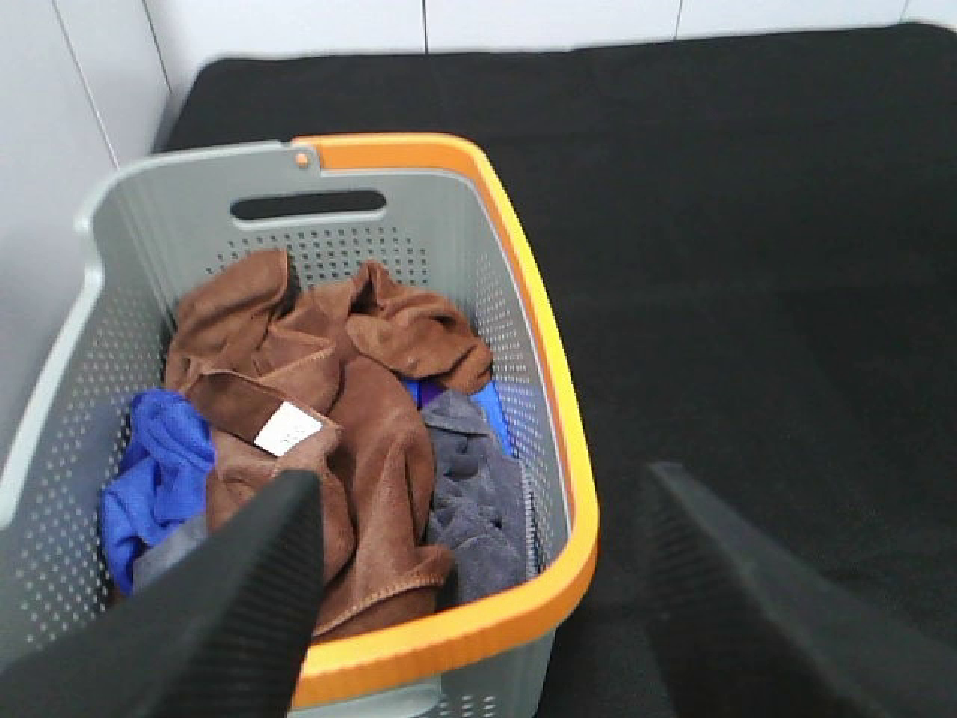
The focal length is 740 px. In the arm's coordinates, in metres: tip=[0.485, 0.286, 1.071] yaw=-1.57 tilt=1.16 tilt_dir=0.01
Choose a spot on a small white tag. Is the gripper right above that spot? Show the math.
Small white tag: at (287, 433)
Spot straight below the gripper: below the picture
Error right in the picture ≈ -0.101 m
Error up in the picture ≈ 0.190 m
Picture right, in the arm's axes = (cos(yaw), sin(yaw)) = (cos(-1.57), sin(-1.57)) = (0.001, -1.000)
Picture up, in the arm's axes = (-sin(yaw), cos(yaw)) = (1.000, 0.001)
Move = error right × picture right + error up × picture up = -0.101 × (0.001, -1.000) + 0.190 × (1.000, 0.001) = (0.190, 0.101) m
Target = tip + move = (0.485, 0.286) + (0.190, 0.101) = (0.675, 0.387) m
Distance to move = √(0.190² + 0.101²) = 0.215 m
Lined up (within 0.02 m)? 0.215 ≥ 0.02, so no
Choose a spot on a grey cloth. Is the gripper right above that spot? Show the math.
Grey cloth: at (488, 548)
Spot straight below the gripper: below the picture
Error right in the picture ≈ 0.011 m
Error up in the picture ≈ 0.129 m
Picture right, in the arm's axes = (cos(yaw), sin(yaw)) = (cos(-1.57), sin(-1.57)) = (0.001, -1.000)
Picture up, in the arm's axes = (-sin(yaw), cos(yaw)) = (1.000, 0.001)
Move = error right × picture right + error up × picture up = 0.011 × (0.001, -1.000) + 0.129 × (1.000, 0.001) = (0.129, -0.011) m
Target = tip + move = (0.485, 0.286) + (0.129, -0.011) = (0.614, 0.275) m
Distance to move = √(0.129² + (-0.011)²) = 0.129 m
Lined up (within 0.02 m)? 0.129 ≥ 0.02, so no
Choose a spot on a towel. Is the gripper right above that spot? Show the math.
Towel: at (346, 406)
Spot straight below the gripper: below the picture
Error right in the picture ≈ -0.080 m
Error up in the picture ≈ 0.244 m
Picture right, in the arm's axes = (cos(yaw), sin(yaw)) = (cos(-1.57), sin(-1.57)) = (0.001, -1.000)
Picture up, in the arm's axes = (-sin(yaw), cos(yaw)) = (1.000, 0.001)
Move = error right × picture right + error up × picture up = -0.080 × (0.001, -1.000) + 0.244 × (1.000, 0.001) = (0.244, 0.080) m
Target = tip + move = (0.485, 0.286) + (0.244, 0.080) = (0.729, 0.366) m
Distance to move = √(0.244² + 0.080²) = 0.257 m
Lined up (within 0.02 m)? 0.257 ≥ 0.02, so no
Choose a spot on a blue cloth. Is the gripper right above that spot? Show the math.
Blue cloth: at (157, 456)
Spot straight below the gripper: below the picture
Error right in the picture ≈ -0.189 m
Error up in the picture ≈ 0.204 m
Picture right, in the arm's axes = (cos(yaw), sin(yaw)) = (cos(-1.57), sin(-1.57)) = (0.001, -1.000)
Picture up, in the arm's axes = (-sin(yaw), cos(yaw)) = (1.000, 0.001)
Move = error right × picture right + error up × picture up = -0.189 × (0.001, -1.000) + 0.204 × (1.000, 0.001) = (0.204, 0.189) m
Target = tip + move = (0.485, 0.286) + (0.204, 0.189) = (0.689, 0.475) m
Distance to move = √(0.204² + 0.189²) = 0.278 m
Lined up (within 0.02 m)? 0.278 ≥ 0.02, so no
